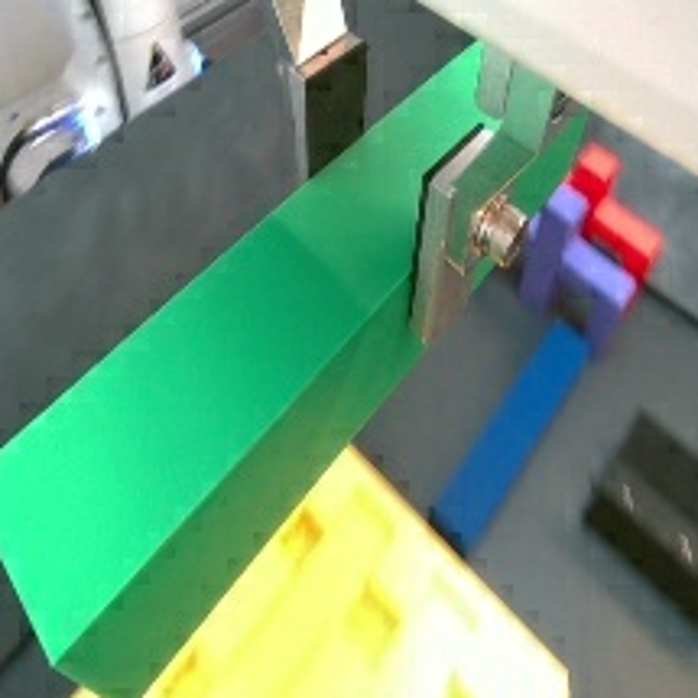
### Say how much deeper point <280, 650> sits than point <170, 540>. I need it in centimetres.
22.9 centimetres

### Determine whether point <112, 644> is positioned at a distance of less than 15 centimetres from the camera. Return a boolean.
True

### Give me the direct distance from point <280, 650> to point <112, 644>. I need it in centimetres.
25.2 centimetres

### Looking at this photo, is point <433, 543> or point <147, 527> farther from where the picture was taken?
Point <433, 543>

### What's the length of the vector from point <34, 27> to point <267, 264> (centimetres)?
80.3 centimetres

